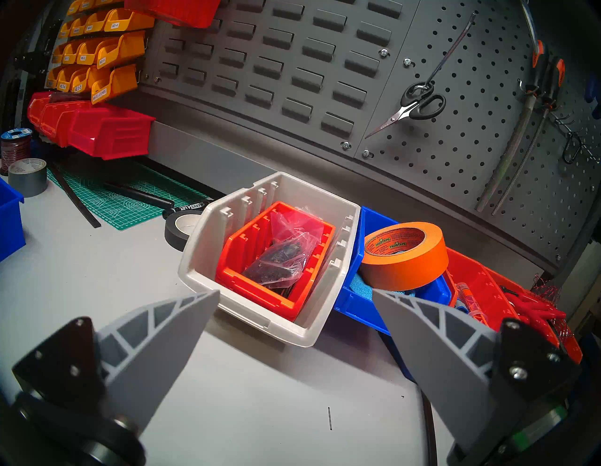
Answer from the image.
Question: How long would a straight line from the surface at <161, 240> to the orange tape roll @ <405, 255> be? Tell me briefly.
Answer: Approximately 14.6 inches.

Question: Which sits further from the lens, the surface at <125, 322> or the orange tape roll @ <405, 255>? Tell me briefly.
Answer: I think the orange tape roll @ <405, 255>.

Question: Depth to the surface at <330, 287>, please. Tell me briefly.
Answer: Approximately 8.1 inches.

Question: In this photo, does the surface at <161, 240> lie less than 20 inches from the point the shot was taken from?
Answer: Yes

Question: What depth would a depth sensor at the camera report for the surface at <448, 140>? Tell me briefly.
Answer: I'd say 12.8 inches.

